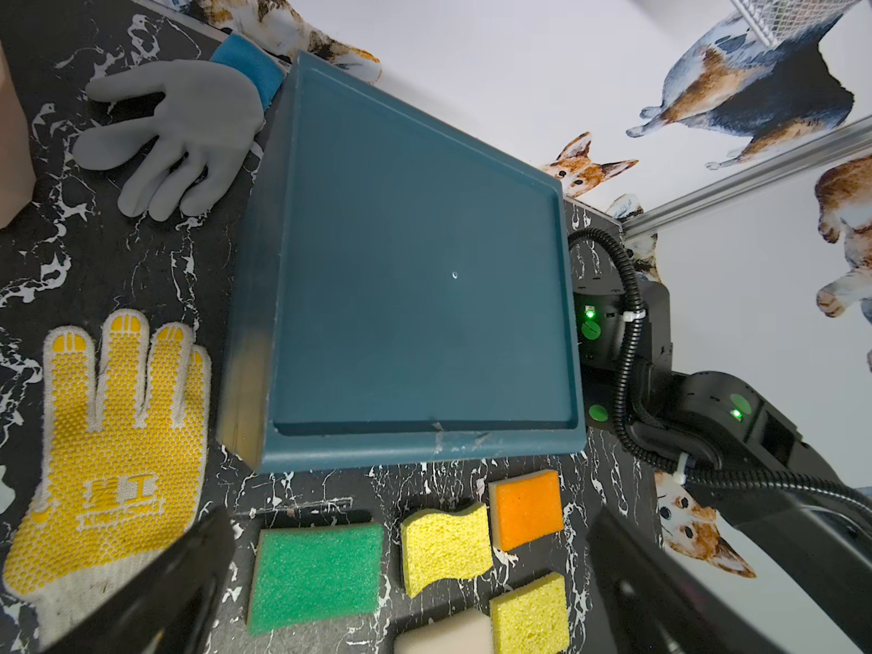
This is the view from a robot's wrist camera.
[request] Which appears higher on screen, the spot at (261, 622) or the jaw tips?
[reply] The jaw tips are higher in the shot.
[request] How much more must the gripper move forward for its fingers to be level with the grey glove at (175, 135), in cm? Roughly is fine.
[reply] In the pointing direction, the distance still to close between the jaws and the grey glove at (175, 135) is 30 cm.
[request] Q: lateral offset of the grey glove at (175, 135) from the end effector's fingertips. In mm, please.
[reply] The off-center distance of the grey glove at (175, 135) from the gripper centerline is 214 mm left.
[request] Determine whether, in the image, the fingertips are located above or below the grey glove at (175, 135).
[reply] In the image, the fingertips are below the grey glove at (175, 135).
